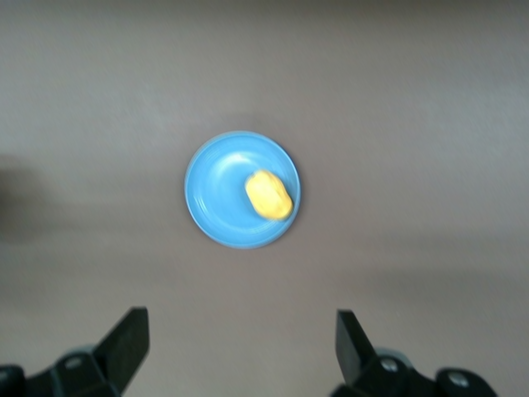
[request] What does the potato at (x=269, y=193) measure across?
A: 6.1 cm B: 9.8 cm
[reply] A
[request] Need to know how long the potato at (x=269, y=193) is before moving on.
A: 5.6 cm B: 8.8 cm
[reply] B
